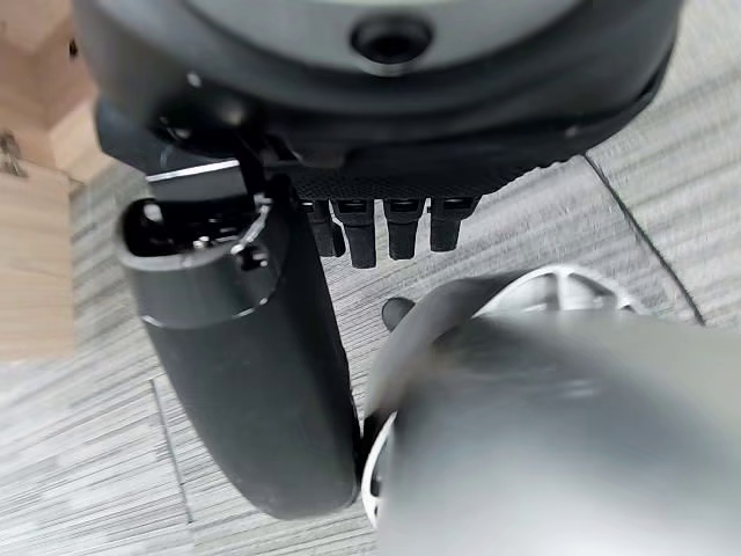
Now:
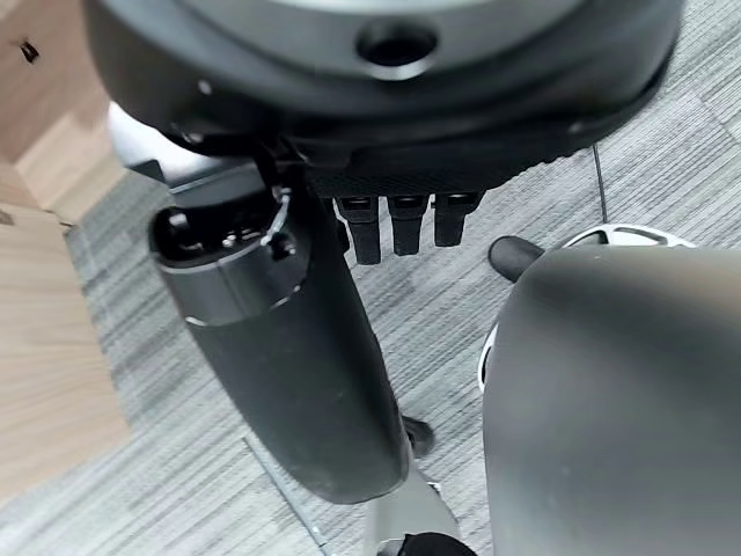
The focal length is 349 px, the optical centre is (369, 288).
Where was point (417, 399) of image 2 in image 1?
hidden
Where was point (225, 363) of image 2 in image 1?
on the gripper
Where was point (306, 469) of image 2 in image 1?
on the gripper
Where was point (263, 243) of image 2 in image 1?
moved
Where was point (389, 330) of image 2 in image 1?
hidden
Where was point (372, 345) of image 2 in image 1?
on the gripper
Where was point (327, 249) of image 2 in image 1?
on the gripper
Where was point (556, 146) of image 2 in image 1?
on the gripper
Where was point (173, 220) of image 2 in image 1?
on the gripper
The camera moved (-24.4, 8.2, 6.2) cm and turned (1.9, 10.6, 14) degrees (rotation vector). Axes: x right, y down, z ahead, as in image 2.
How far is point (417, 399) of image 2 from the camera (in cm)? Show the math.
Match in image 1: hidden, so can't triangulate
Depth ≈ 57.8 cm
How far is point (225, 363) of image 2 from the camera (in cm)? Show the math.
Match in image 1: it moves with the camera, so can't triangulate
Depth ≈ 6.7 cm
